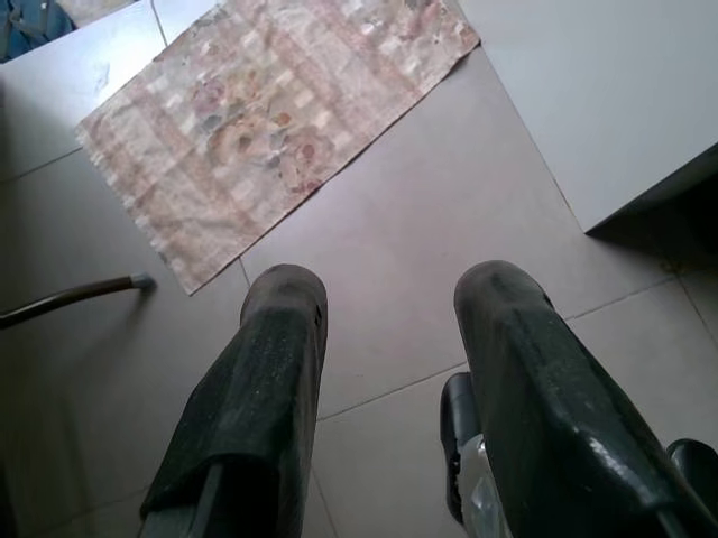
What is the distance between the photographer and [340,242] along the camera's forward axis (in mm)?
702

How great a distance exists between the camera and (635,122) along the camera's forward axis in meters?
0.443

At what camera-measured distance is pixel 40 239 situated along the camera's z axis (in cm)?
78.4

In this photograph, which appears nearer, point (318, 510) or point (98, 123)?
point (318, 510)

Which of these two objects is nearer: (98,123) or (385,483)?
(385,483)

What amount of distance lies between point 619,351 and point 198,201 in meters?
0.677

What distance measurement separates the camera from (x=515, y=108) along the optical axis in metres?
0.700

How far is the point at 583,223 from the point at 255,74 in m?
0.577

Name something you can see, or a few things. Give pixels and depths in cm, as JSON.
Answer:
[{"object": "pale tiled floor", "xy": [415, 224], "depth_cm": 69.1}]

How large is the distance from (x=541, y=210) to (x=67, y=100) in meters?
0.838

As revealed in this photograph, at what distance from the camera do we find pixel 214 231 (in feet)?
2.402

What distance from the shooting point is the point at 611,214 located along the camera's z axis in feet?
1.859

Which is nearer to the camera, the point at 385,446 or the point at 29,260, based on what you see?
the point at 385,446

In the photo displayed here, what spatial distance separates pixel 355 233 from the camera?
2.301 ft

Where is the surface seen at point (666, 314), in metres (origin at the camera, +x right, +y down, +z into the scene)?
(0.424, 0.063, 0.627)

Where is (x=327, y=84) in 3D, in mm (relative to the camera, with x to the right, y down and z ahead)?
(-58, -305, 746)

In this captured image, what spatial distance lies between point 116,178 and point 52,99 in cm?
21.4

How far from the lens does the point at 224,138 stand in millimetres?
754
